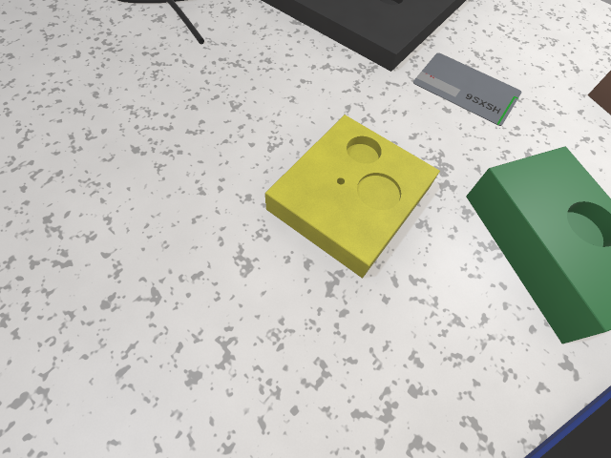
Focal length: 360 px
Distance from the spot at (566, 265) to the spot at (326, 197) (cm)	14.8
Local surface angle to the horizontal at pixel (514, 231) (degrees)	90
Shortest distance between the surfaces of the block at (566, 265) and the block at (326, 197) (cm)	2.7
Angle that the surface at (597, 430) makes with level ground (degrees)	0
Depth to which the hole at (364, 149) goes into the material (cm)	0.9
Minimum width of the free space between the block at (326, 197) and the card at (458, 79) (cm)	9.2
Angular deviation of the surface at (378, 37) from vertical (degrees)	89
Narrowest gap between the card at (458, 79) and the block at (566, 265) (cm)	5.4
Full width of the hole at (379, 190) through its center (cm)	3.0
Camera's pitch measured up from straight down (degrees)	28
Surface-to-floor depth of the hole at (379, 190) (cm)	0.3
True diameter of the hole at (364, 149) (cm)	2.5
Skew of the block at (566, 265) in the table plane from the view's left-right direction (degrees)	70
